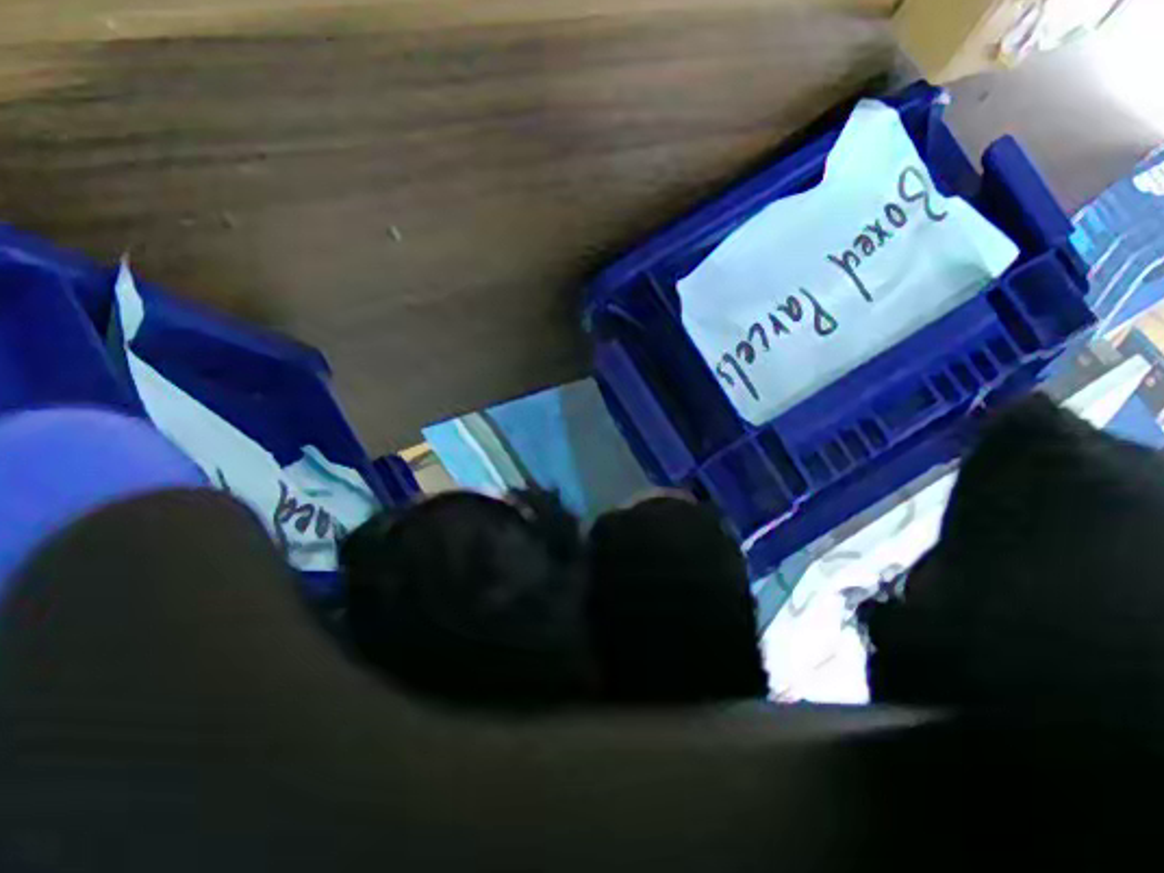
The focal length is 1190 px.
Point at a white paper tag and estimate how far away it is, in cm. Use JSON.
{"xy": [869, 250], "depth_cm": 50.7}
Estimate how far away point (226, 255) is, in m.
0.37
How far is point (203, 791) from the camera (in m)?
0.07
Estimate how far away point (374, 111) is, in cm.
34.8
